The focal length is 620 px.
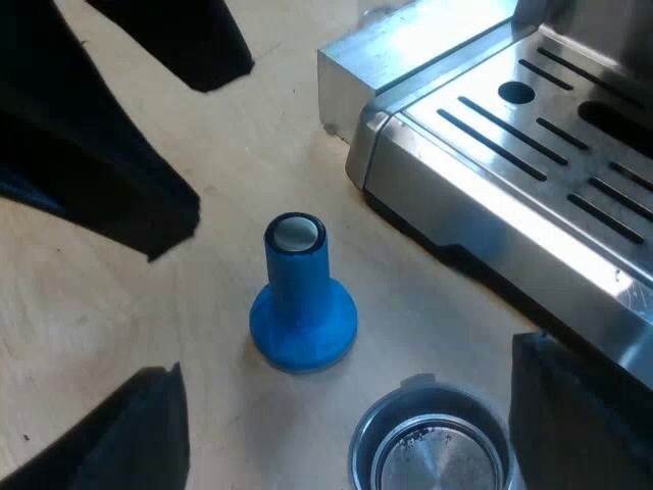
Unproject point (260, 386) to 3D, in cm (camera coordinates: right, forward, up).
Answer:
(-3.4, 28.1, -5.9)

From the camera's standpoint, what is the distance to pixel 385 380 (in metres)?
0.282

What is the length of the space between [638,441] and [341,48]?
0.317m

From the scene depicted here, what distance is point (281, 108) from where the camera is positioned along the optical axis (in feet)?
1.339

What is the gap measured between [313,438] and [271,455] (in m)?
0.019

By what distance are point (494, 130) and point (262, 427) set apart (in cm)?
17.6

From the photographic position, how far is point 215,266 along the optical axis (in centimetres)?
32.5

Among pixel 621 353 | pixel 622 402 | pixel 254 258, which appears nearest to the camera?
pixel 622 402

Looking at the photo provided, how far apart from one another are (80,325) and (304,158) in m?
0.158

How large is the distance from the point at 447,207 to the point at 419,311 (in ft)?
0.173

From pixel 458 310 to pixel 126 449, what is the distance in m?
0.240

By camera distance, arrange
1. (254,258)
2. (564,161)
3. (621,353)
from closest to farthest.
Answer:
(621,353) → (564,161) → (254,258)

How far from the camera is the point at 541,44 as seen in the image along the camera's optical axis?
348 mm

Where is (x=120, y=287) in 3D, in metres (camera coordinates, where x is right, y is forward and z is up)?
(-0.109, 0.317, -0.016)

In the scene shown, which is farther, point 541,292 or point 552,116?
point 552,116

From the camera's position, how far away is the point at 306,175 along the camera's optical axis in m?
0.368

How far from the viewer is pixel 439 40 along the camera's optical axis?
36.2 centimetres

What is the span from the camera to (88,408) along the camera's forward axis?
0.276m

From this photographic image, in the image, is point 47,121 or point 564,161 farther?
point 564,161

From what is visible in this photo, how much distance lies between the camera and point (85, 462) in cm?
7.2

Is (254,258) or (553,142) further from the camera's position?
(254,258)

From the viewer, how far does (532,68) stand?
0.332 meters

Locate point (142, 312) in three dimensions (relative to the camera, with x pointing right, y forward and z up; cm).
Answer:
(-9.5, 30.8, -2.8)
